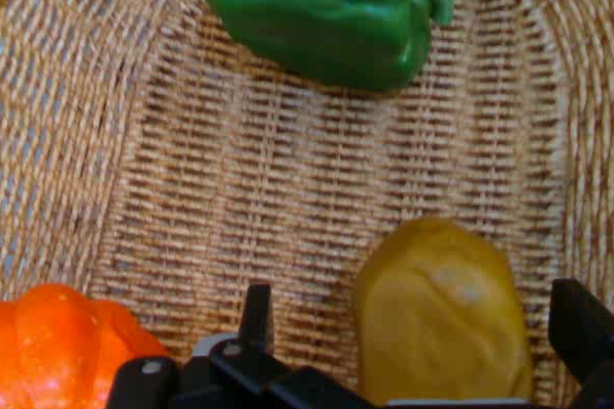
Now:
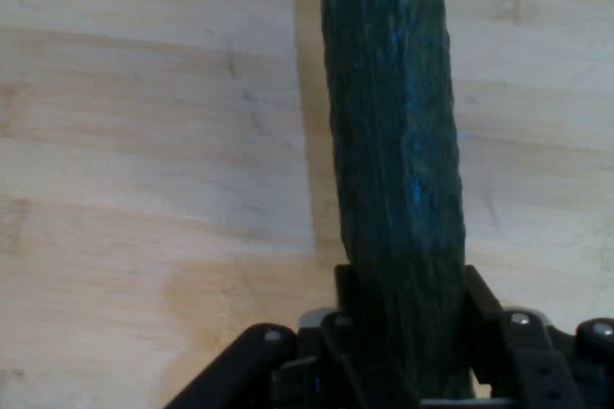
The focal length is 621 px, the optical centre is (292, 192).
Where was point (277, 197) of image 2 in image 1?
out of view
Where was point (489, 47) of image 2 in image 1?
out of view
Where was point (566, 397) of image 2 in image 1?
on the gripper
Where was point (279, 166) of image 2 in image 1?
out of view
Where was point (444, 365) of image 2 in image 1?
out of view
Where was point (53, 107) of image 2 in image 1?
out of view
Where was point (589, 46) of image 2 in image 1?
out of view
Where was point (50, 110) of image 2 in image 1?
out of view
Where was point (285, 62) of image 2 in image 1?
out of view
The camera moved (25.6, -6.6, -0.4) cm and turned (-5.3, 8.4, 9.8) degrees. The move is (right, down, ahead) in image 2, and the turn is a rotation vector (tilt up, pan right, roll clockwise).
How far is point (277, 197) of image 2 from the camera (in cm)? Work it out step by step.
In image 1: out of view, so can't triangulate
Depth by eye: about 25.7 cm
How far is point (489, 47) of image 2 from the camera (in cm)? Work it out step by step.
In image 1: out of view, so can't triangulate
Depth by eye: about 26.7 cm
